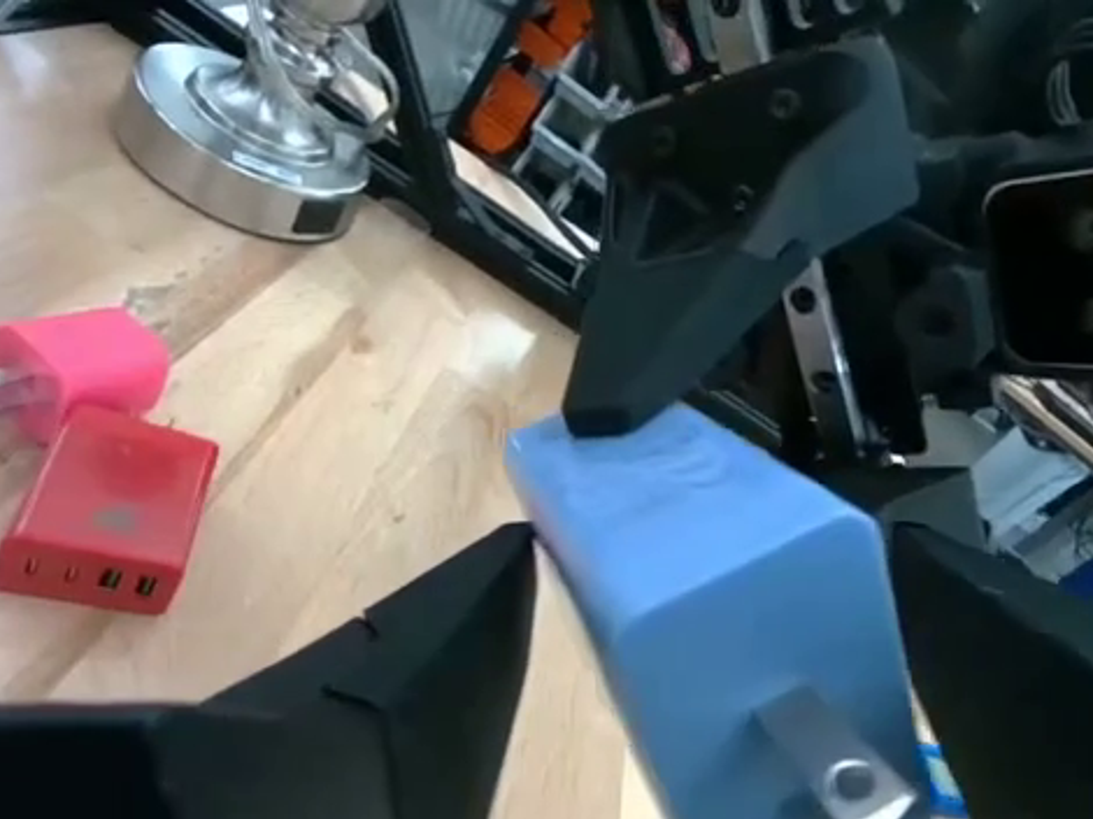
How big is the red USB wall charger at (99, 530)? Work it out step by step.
True size ~ 5.6 cm
Endpoints: (80, 602), (130, 418)
Size in pixels = sqrt((130 - 80)**2 + (602 - 418)**2) = 191 px
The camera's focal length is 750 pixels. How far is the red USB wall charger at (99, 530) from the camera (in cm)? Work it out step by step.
Depth = focal length * true size / size in pixels = 750 * 5.6 / 191 = 22.0 cm
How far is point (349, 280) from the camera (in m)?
0.404
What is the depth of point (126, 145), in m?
0.364
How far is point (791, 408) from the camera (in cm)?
17.8
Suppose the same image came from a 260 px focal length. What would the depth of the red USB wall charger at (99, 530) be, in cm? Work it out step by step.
Depth = focal length * true size / size in pixels = 260 * 5.6 / 191 = 7.6 cm
